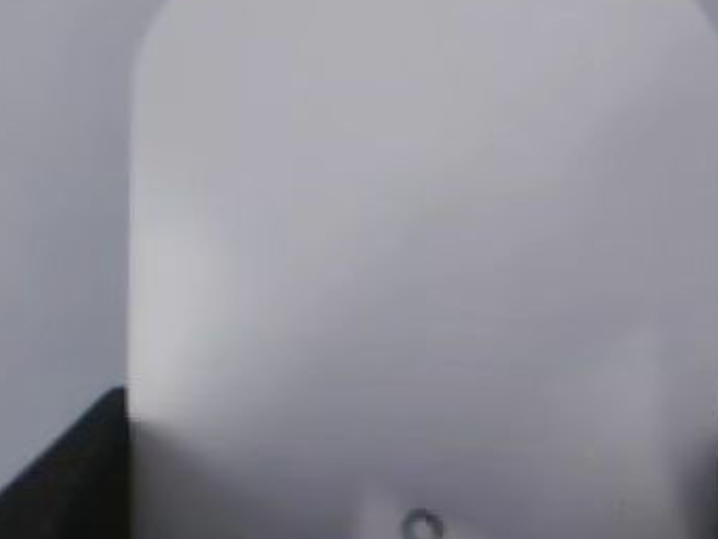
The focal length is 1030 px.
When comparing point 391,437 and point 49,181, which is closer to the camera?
point 391,437

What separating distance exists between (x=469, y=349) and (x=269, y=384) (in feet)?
0.068

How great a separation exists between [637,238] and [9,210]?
117 millimetres

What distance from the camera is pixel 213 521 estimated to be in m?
0.108

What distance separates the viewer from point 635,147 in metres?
0.102

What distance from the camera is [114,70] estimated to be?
0.567ft

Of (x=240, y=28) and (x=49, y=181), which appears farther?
(x=49, y=181)

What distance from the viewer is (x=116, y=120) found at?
17.5cm

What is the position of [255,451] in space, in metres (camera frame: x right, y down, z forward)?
(-0.011, 0.019, 0.107)

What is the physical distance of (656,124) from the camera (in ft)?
0.333

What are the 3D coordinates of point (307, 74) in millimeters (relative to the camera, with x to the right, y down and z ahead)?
(-5, -20, 104)

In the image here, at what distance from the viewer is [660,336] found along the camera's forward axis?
0.337 ft

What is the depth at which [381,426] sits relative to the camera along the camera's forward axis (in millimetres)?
105

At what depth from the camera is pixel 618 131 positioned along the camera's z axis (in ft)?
0.333

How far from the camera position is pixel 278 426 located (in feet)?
0.349

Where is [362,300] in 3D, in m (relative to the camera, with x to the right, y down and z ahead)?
(0.000, 0.003, 0.105)

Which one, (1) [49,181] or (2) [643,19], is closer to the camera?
(2) [643,19]

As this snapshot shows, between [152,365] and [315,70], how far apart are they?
0.035m

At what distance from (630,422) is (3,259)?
0.393ft

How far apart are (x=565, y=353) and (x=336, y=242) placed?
0.026 metres

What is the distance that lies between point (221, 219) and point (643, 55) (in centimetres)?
4.6
